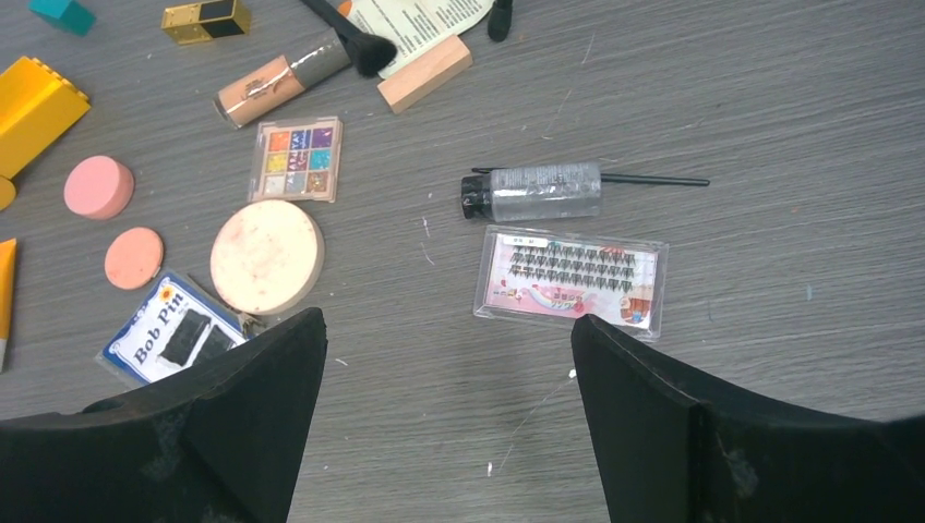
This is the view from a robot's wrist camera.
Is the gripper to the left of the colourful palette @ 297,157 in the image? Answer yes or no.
No
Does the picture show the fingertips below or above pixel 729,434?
In the picture, the fingertips are above pixel 729,434.
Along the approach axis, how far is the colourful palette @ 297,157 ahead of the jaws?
The approach depth from the fingertips to the colourful palette @ 297,157 is about 22.9 centimetres.
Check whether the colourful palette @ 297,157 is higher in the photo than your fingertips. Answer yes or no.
Yes.
